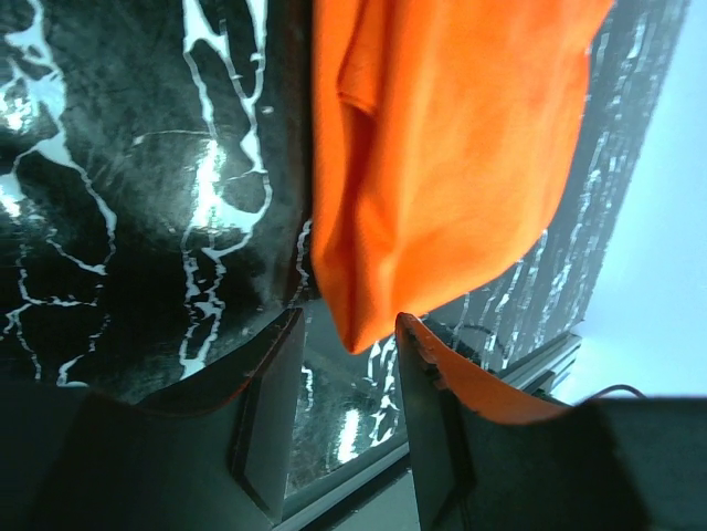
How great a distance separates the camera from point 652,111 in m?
0.639

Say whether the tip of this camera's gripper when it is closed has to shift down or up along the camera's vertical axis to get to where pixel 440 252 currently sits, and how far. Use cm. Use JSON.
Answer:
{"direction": "up", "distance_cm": 2.6}

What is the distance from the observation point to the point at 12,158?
8.6 centimetres

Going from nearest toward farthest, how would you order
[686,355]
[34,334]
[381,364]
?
1. [34,334]
2. [381,364]
3. [686,355]

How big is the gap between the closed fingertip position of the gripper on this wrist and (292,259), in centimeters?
3.2

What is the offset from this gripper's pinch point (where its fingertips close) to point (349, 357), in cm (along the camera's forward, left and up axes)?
(5.5, 0.1, -2.2)

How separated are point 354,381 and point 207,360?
0.092m

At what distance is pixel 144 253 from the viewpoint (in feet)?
0.370

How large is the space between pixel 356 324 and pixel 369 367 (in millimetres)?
71

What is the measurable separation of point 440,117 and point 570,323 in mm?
591

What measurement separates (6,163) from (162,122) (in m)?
0.034

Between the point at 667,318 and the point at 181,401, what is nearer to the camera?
the point at 181,401

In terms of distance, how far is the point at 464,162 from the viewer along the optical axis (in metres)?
0.170

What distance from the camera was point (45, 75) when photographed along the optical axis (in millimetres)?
86

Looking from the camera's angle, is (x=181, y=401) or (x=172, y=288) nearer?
(x=181, y=401)

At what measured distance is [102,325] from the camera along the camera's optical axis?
0.110 metres

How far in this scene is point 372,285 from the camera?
15.2 centimetres

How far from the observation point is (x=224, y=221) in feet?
0.423

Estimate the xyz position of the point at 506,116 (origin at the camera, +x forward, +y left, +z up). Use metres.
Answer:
(0.177, -0.063, 0.063)

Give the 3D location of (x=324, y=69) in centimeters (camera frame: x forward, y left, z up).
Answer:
(12.9, 0.9, 6.0)

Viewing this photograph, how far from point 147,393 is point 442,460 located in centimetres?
8.9

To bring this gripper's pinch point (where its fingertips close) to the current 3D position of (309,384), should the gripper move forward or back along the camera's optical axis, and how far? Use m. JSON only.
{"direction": "forward", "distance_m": 0.037}

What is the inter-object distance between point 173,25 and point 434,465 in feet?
0.383

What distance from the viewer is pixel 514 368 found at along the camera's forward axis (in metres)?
0.487

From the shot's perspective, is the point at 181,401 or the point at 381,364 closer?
the point at 181,401

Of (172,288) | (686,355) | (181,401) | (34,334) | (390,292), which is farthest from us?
(686,355)

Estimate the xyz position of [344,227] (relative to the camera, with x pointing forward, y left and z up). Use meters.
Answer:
(0.152, 0.004, 0.015)
